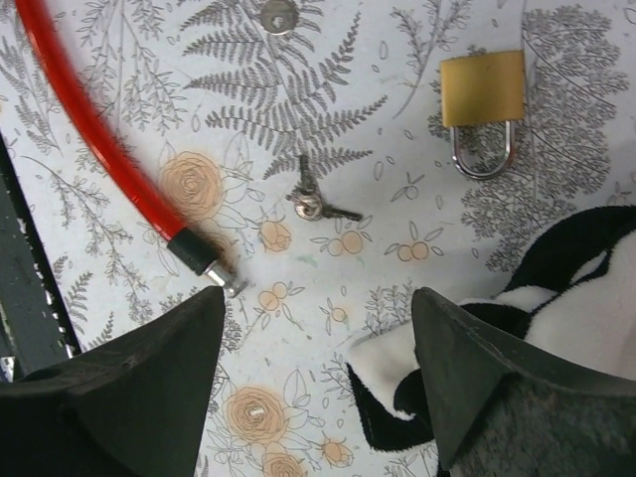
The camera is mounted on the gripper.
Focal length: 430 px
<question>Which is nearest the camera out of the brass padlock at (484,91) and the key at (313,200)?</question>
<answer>brass padlock</answer>
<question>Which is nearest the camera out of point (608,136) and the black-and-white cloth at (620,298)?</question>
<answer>black-and-white cloth at (620,298)</answer>
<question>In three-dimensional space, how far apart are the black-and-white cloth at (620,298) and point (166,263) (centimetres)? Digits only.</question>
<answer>23.0</answer>
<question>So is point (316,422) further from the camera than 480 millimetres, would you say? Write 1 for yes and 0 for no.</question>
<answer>0</answer>
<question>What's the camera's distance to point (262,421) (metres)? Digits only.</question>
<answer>0.269</answer>
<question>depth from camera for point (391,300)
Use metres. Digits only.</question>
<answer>0.238</answer>
